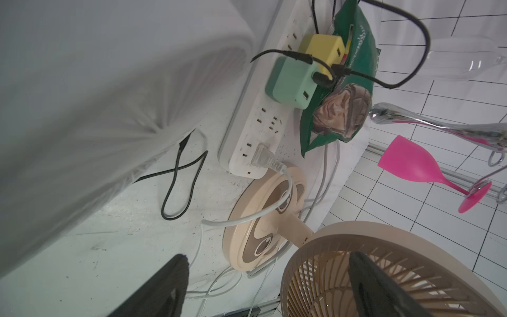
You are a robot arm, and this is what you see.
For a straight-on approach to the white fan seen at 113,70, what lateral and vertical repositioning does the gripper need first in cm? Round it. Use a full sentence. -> Lining the jaws up with the white fan seen at 113,70 requires a translation of 10 centimeters to the left and 8 centimeters up.
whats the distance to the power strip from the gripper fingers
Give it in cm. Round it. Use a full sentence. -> The power strip sits 15 centimeters from the gripper's fingertips.
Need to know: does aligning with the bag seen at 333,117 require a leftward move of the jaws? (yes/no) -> no
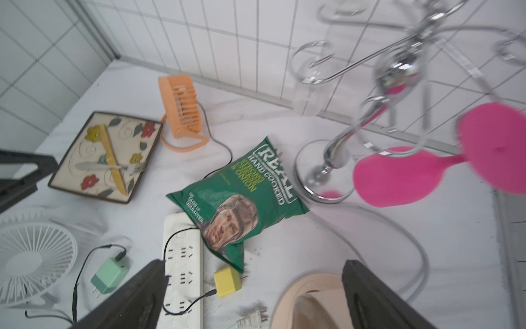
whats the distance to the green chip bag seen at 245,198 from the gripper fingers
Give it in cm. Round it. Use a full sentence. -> The green chip bag sits 24 centimeters from the gripper's fingertips.
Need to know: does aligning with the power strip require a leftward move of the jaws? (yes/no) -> yes
